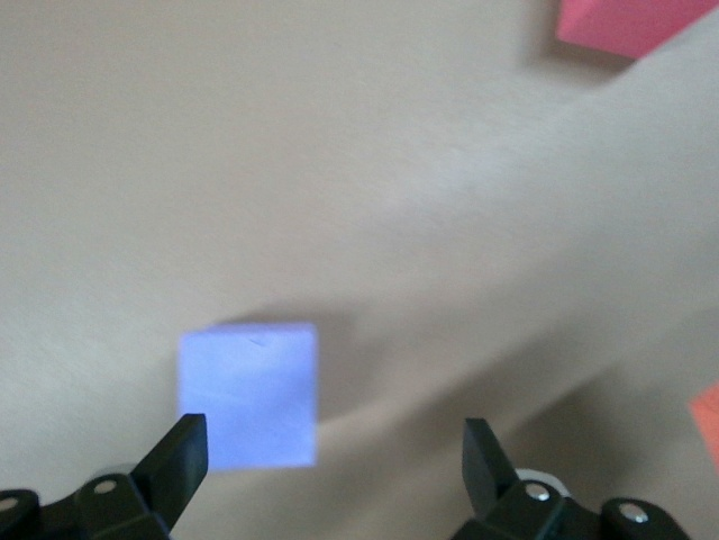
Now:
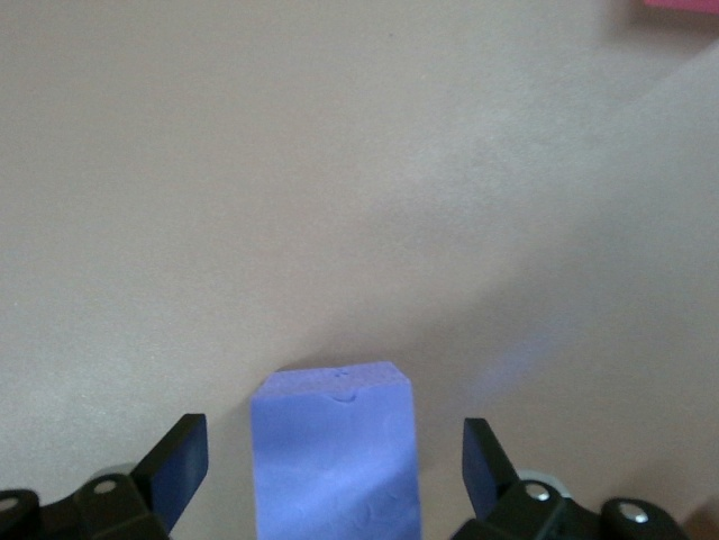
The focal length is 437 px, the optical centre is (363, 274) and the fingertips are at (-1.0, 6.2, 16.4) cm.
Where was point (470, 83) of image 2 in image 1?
[404, 92]
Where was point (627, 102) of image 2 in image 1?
[539, 122]
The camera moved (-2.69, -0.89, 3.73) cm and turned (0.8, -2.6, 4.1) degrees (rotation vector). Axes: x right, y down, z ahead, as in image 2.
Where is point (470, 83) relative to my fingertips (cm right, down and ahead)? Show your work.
Match in image 1: (404, 92)
Lens distortion: small
Corrected for the turn = (404, 92) rotated by (-0.8, 2.6, -4.1) degrees = (411, 95)
Shift in x = 411 - 470 = -59 px
Pixels from centre = 411 - 363 = 48 px
Depth = (focal length * move right - pixels from centre * move ahead) / shift = (437 * (-2.69) - 48 * 3.73) / (-59) = (-1175.53 - 179.04) / (-59) = -1354.57 / (-59) = 23.0 cm
Right of the camera = (x - centre x) * depth / focal length = (470 - 363) * 23.0 / 437 = 5.6 cm
Down from the camera = (y - centre y) * depth / focal length = (83 - 274) * 23.0 / 437 = -10.1 cm
From the fingertips = (right, down, depth) - fingertips = (5.6, -10.1, 23.0) - (-1.0, 6.2, 16.4) = (6.6, -16.3, 6.6) cm
Is that point where the fingertips would close? no
